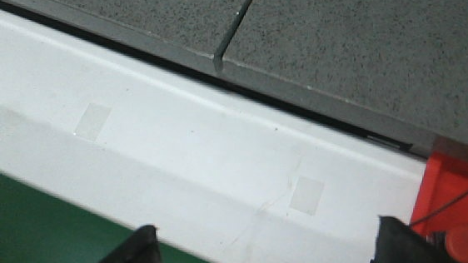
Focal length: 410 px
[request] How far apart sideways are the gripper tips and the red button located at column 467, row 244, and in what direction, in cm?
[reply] Close to 17.5 centimeters to the right.
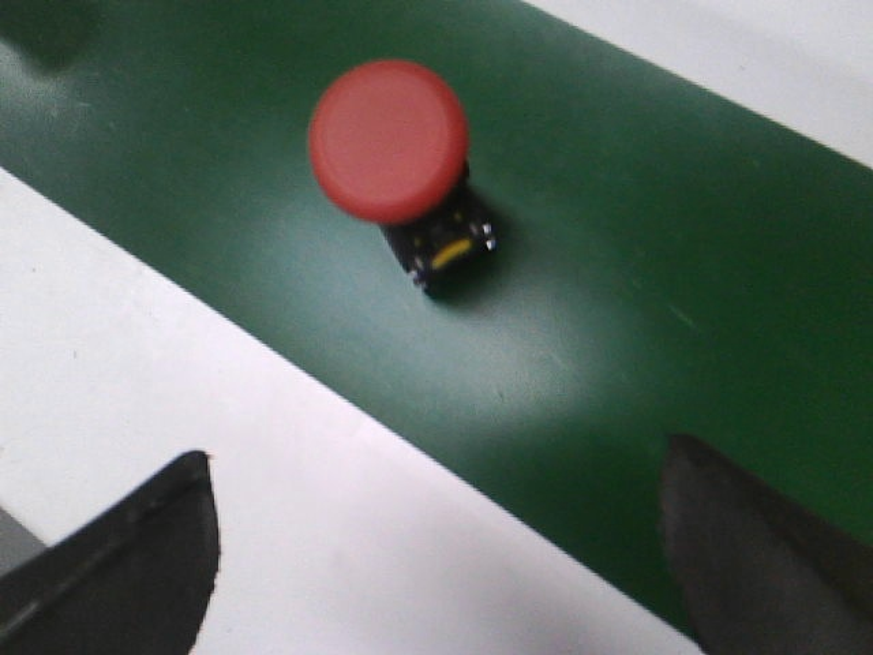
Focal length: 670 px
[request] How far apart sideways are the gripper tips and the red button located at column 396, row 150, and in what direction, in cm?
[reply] Close to 1.1 centimeters to the left.
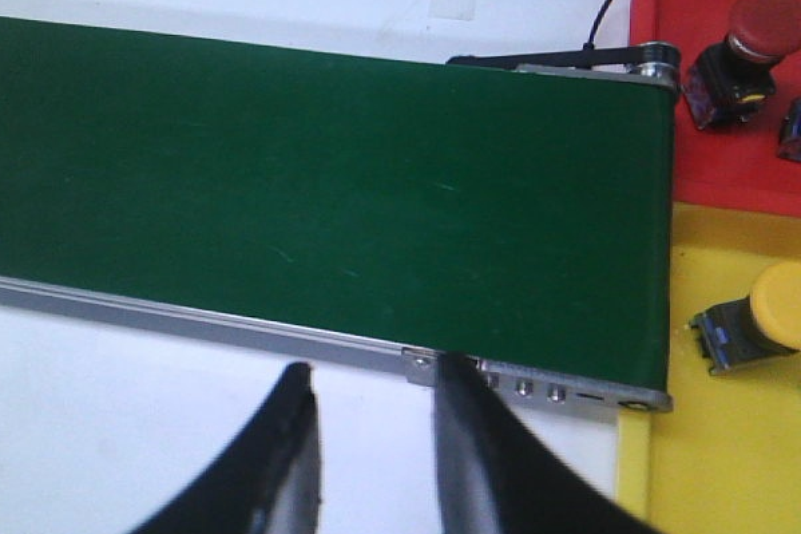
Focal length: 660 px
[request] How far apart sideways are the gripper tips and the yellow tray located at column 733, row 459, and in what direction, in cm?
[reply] Close to 17.2 centimeters to the right.
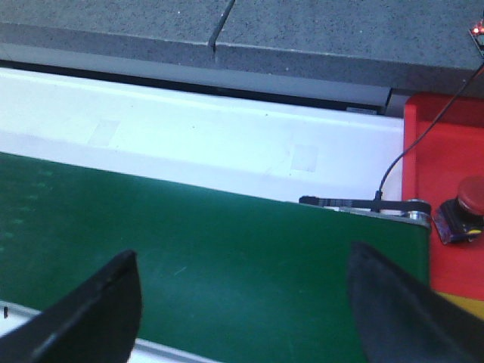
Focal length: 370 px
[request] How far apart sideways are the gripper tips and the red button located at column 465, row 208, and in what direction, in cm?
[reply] Close to 19.9 centimeters to the right.
